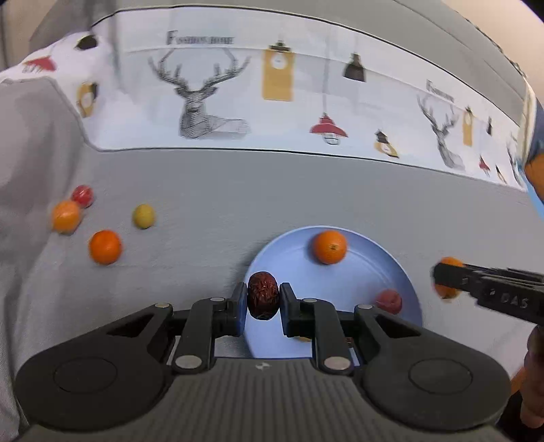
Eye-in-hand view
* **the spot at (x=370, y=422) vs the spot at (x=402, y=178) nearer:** spot at (x=370, y=422)
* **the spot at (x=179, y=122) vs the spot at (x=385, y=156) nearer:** spot at (x=179, y=122)
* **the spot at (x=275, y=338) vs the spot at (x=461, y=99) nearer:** spot at (x=275, y=338)
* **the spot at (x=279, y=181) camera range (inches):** 14.2
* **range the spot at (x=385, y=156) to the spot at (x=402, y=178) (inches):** 2.6
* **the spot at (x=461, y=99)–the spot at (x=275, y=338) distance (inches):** 31.9
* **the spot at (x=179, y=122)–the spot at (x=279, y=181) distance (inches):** 8.4
